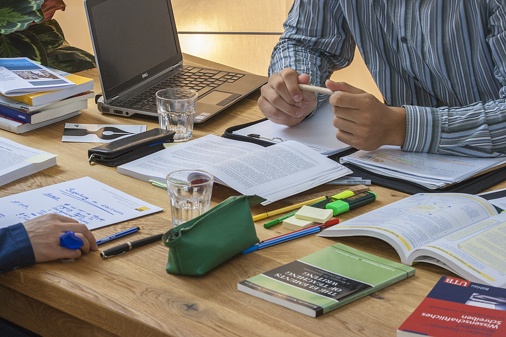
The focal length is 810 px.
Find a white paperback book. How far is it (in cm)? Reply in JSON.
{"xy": [242, 166], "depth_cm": 131.9}
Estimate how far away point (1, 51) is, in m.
1.97
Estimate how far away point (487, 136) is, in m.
1.42
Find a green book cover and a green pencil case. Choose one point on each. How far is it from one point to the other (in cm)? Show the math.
Green book cover: pixel (326, 279), depth ≈ 103.8 cm
Green pencil case: pixel (211, 237), depth ≈ 106.1 cm
Gap across the image ≈ 15.6 cm
Depth gap = 106.1 - 103.8 = 2.3 cm
Distance = sqrt(gap across the image^2 + depth gap^2) = sqrt(15.6^2 + 2.3^2) = 15.8 cm
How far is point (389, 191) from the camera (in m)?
1.33
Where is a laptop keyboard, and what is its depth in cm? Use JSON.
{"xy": [184, 81], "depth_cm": 184.9}
